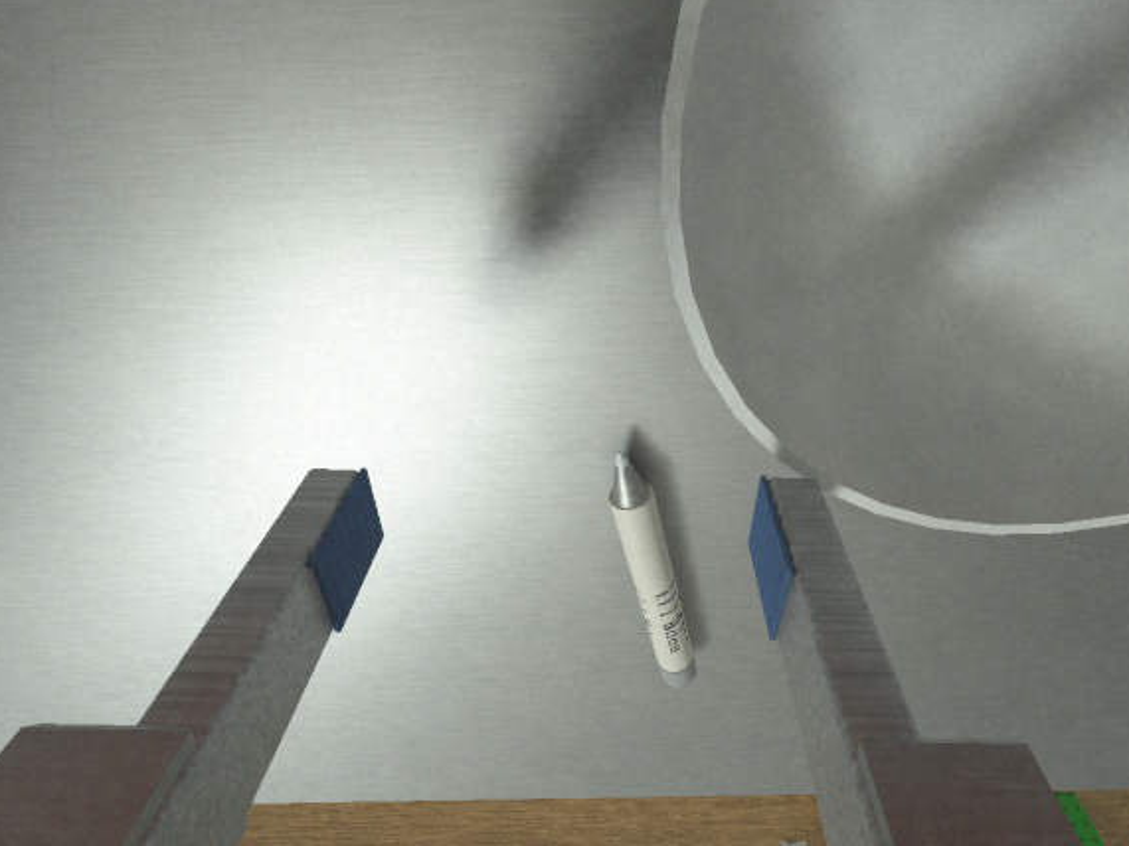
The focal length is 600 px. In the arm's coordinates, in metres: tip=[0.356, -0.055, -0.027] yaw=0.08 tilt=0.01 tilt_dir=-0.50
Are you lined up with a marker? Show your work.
Marker: pixel (651, 572)
Going straight down, the gripper lands at: (580, 364)
Gap right in the image ≈ 0.022 m
Gap up in the image ≈ -0.071 m
Image right, in the arm's axes = (cos(yaw), sin(yaw)) = (cos(0.08), sin(0.08)) = (0.997, 0.080)
Image up, in the arm's axes = (-sin(yaw), cos(yaw)) = (-0.080, 0.997)
Move = gap right * image right + gap up * image up = 0.022 * (0.997, 0.080) + (-0.071) * (-0.080, 0.997) = (0.028, -0.069) m
New position = tip + move = (0.356, -0.055) + (0.028, -0.069) = (0.384, -0.124) m
Length of the move = sqrt(0.028^2 + (-0.069)^2) = 0.074 m
Lined up (within 0.02 m)? 0.074 >= 0.02, so no
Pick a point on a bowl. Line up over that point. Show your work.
Bowl: pixel (973, 198)
Going straight down, the gripper lands at: (580, 364)
Gap right in the image ≈ 0.094 m
Gap up in the image ≈ 0.050 m
Image right, in the arm's axes = (cos(yaw), sin(yaw)) = (cos(0.08), sin(0.08)) = (0.997, 0.080)
Image up, in the arm's axes = (-sin(yaw), cos(yaw)) = (-0.080, 0.997)
Move = gap right * image right + gap up * image up = 0.094 * (0.997, 0.080) + 0.050 * (-0.080, 0.997) = (0.090, 0.057) m
New position = tip + move = (0.356, -0.055) + (0.090, 0.057) = (0.446, 0.002) m
Length of the move = sqrt(0.090^2 + 0.057^2) = 0.107 m
Lined up already (within 0.02 m)? 0.107 >= 0.02, so no
